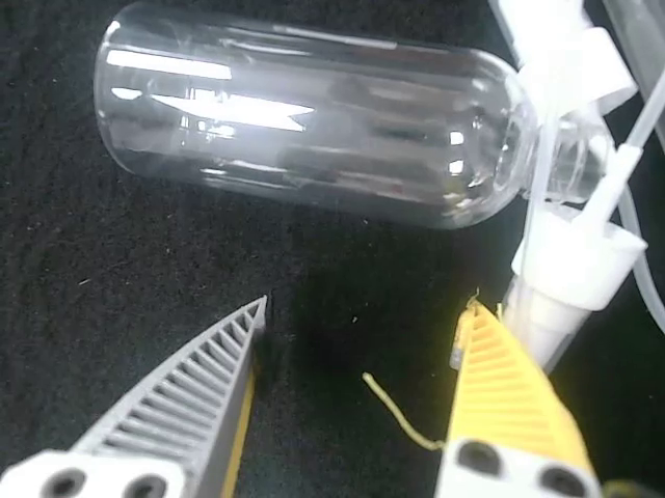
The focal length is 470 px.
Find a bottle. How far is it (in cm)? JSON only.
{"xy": [400, 132], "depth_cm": 10.5}
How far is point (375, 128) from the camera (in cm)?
10.6
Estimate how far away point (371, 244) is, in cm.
13.6
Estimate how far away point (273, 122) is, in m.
0.108
